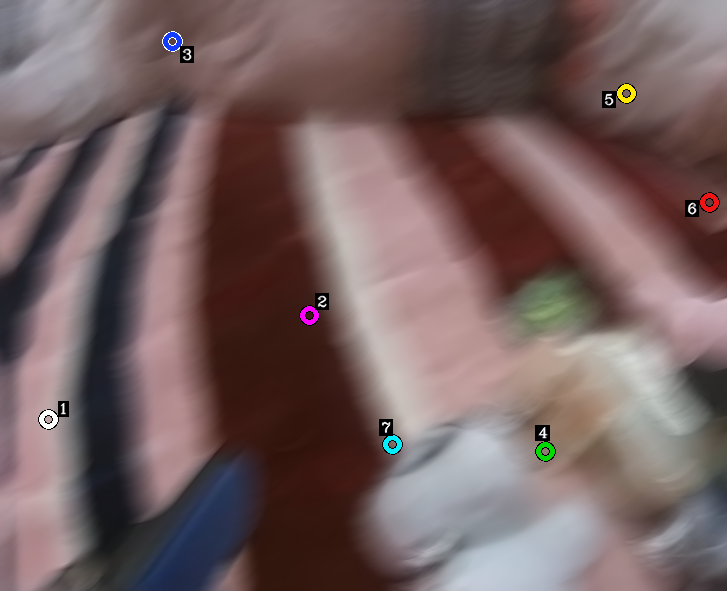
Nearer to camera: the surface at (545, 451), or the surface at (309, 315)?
The surface at (545, 451).
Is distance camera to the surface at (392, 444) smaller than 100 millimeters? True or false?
False.
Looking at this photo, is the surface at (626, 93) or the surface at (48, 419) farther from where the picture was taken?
The surface at (626, 93).
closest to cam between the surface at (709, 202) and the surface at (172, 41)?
The surface at (709, 202).
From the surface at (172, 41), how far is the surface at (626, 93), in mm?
445 millimeters.
